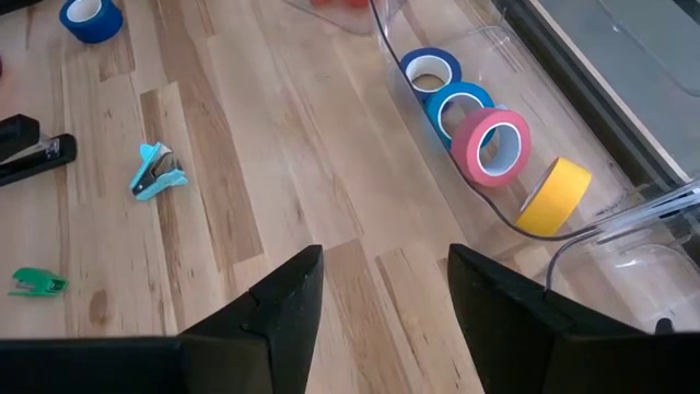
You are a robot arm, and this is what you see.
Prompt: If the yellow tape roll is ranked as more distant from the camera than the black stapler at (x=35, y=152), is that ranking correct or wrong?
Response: Wrong

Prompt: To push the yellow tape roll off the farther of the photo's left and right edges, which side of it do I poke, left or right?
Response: Right

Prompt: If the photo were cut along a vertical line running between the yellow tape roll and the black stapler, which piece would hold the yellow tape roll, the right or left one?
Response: Right

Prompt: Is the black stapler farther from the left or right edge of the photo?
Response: Right

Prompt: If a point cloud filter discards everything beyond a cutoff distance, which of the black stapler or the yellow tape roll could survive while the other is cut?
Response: The yellow tape roll

